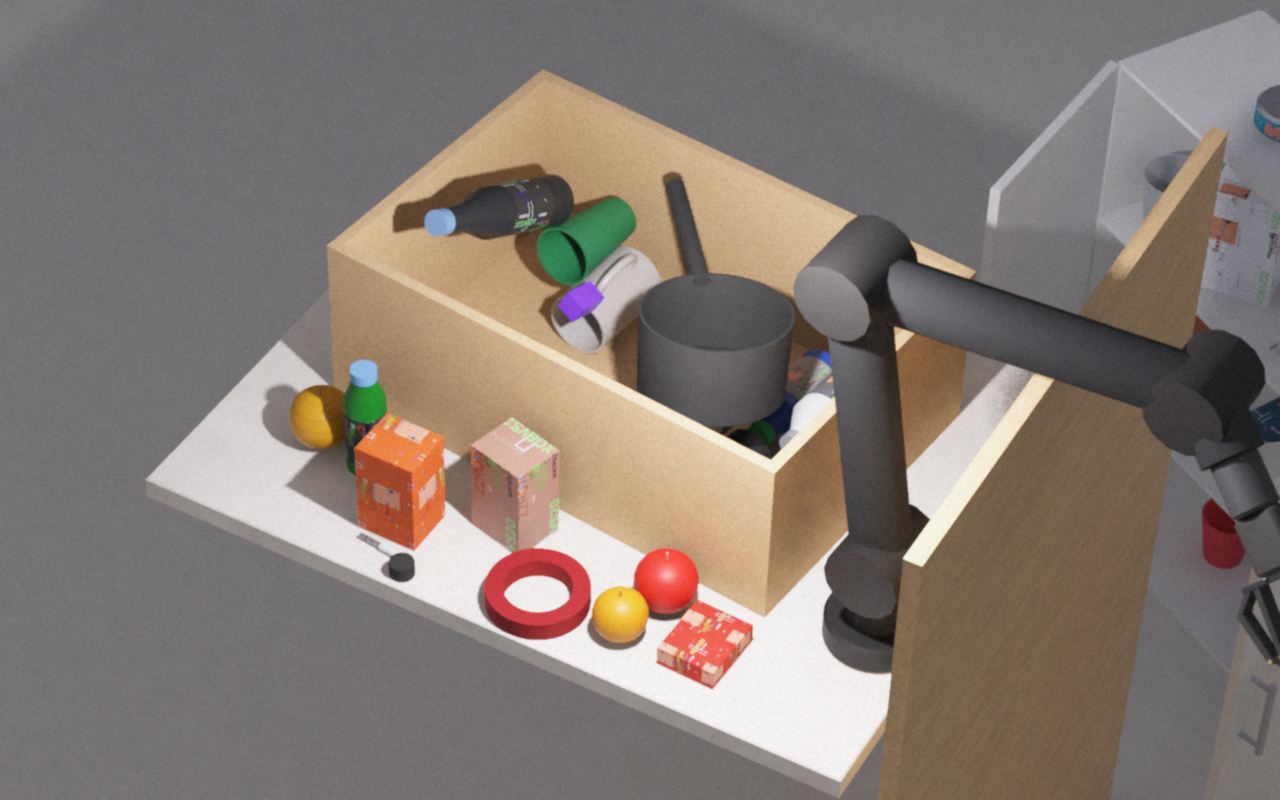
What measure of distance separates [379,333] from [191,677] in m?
0.977

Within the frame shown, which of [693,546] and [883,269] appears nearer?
[883,269]

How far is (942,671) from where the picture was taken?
3531mm

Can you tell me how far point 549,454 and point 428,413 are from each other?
0.218 metres

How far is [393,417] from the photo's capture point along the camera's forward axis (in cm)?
379.6

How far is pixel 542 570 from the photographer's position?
3789 millimetres

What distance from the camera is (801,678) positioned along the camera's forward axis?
3695 mm

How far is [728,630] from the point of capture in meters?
3.708

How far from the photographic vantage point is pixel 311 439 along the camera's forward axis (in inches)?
153.43

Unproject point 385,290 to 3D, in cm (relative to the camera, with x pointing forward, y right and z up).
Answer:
(383.6, -28.1, 12.1)

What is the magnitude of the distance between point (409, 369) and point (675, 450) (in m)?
0.372

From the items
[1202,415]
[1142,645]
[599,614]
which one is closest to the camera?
[1202,415]

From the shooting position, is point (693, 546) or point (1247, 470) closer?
point (1247, 470)

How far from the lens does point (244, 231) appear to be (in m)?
5.373

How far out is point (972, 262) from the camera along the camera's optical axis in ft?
17.579

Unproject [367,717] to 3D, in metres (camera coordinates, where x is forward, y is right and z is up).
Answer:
(4.651, -0.365, -0.426)

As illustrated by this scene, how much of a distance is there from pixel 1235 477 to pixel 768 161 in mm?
2211

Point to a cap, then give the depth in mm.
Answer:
(401, 567), 3775 mm

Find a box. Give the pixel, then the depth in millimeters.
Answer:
(400, 481), 3755 millimeters
